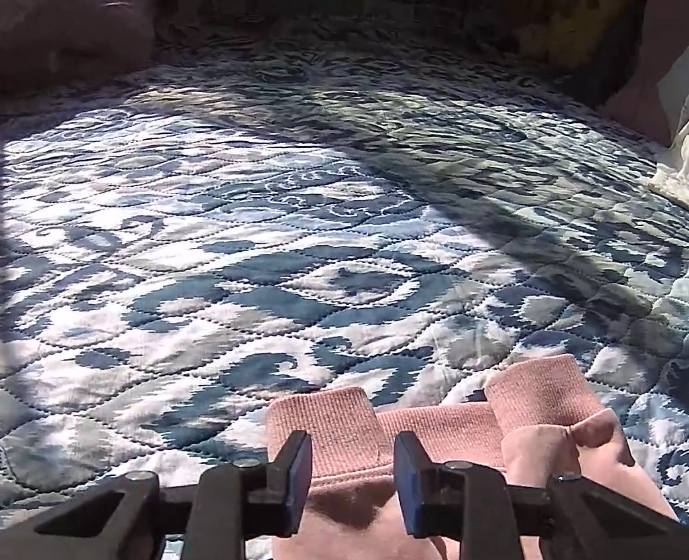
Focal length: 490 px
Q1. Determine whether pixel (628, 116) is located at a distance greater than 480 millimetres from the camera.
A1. Yep

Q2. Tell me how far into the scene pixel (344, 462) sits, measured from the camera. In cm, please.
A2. 19

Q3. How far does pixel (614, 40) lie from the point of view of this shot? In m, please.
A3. 1.19

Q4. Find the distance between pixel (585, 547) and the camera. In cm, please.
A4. 6

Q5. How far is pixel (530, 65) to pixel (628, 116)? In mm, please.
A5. 484

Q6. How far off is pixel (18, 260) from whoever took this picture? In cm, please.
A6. 32

